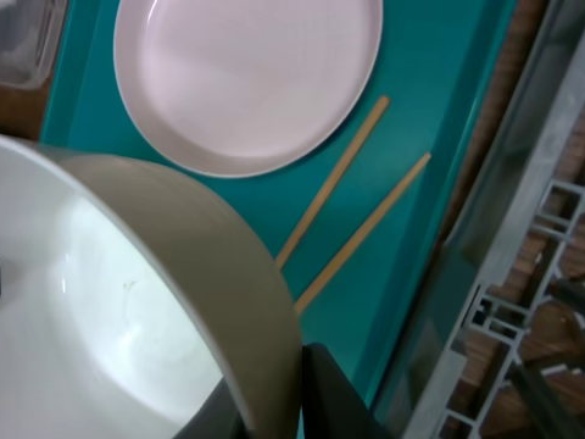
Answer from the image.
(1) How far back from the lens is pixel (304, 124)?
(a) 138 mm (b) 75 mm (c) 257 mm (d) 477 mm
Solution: c
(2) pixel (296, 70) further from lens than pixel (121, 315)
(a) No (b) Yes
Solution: b
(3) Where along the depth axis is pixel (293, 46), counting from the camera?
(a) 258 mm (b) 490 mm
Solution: a
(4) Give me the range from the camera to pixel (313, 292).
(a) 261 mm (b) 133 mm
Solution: a
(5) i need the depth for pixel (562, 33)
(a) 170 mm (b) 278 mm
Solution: a
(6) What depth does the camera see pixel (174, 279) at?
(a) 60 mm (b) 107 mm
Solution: a
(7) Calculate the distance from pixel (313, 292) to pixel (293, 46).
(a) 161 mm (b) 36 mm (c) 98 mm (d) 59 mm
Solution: a
